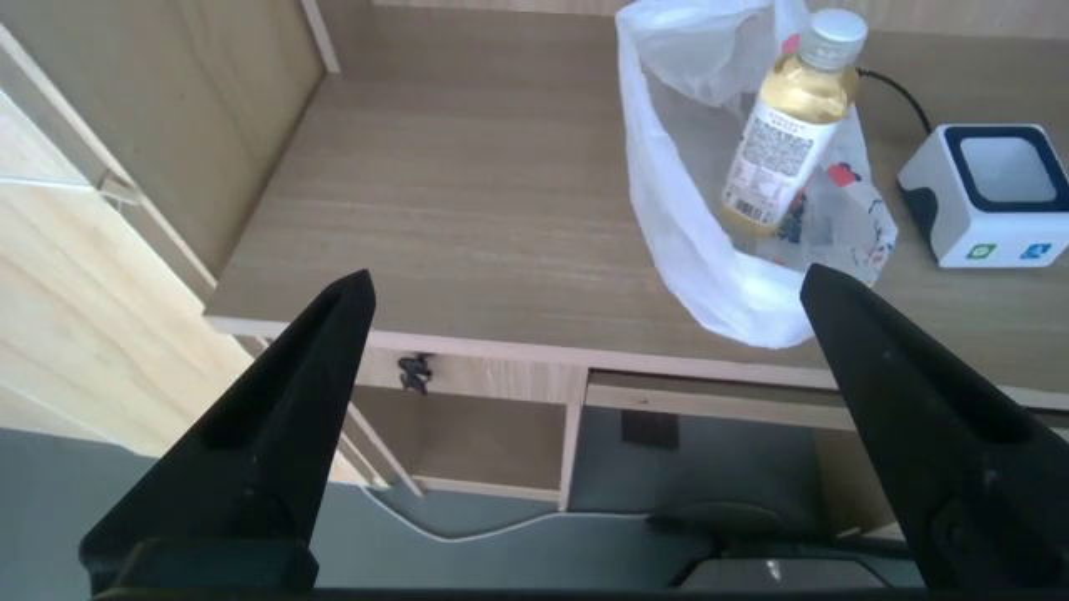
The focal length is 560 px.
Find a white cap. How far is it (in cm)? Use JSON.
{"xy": [837, 32], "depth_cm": 35.9}
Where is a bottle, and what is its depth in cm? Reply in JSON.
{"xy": [810, 82], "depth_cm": 38.2}
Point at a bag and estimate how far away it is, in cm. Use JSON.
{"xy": [704, 47], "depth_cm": 53.4}
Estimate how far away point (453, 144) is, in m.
0.560
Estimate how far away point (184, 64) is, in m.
0.422
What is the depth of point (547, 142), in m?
0.562
